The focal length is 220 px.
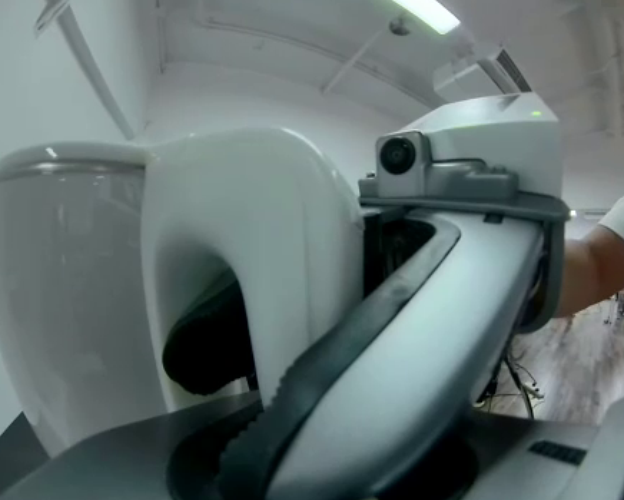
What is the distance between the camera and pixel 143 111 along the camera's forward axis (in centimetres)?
149.1

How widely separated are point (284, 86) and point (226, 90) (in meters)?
0.591

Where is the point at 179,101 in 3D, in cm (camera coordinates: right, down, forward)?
(-117.6, -138.0, 163.4)

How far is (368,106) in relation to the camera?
249.5 centimetres

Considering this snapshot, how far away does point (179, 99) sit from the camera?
1635mm

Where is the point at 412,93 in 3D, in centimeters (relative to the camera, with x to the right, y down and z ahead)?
(117.4, -190.6, 222.7)

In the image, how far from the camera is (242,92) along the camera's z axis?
1.876 metres

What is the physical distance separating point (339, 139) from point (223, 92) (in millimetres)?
1268

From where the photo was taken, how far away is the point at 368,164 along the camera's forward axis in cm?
246.7

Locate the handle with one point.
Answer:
(222, 245)

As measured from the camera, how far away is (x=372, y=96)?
233.5 centimetres

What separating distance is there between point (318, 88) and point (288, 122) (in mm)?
634

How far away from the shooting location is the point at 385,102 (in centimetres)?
241.4

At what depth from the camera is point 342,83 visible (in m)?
2.169
